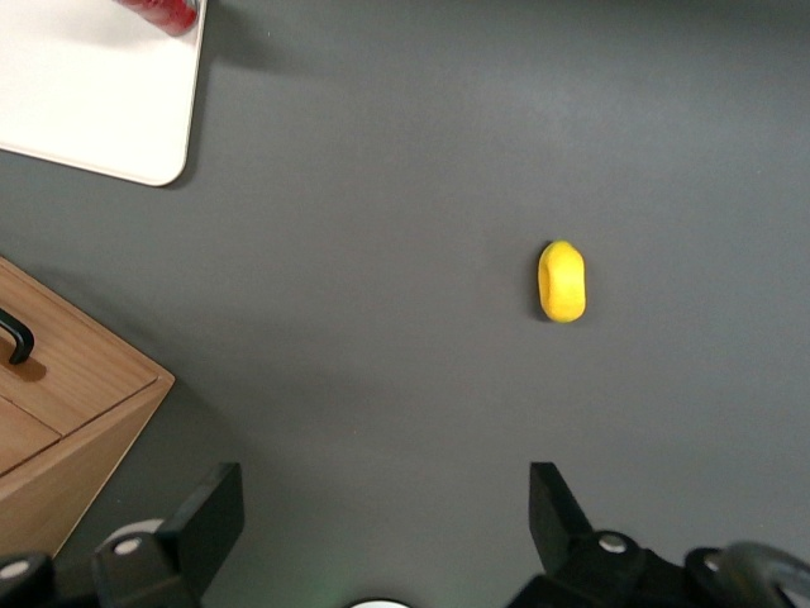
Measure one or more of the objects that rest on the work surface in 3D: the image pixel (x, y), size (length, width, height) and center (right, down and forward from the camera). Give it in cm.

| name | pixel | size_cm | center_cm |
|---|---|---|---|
| yellow oval object | [561, 267] | [8.0, 4.3, 5.1] | [16.1, -2.5, 51.3] |

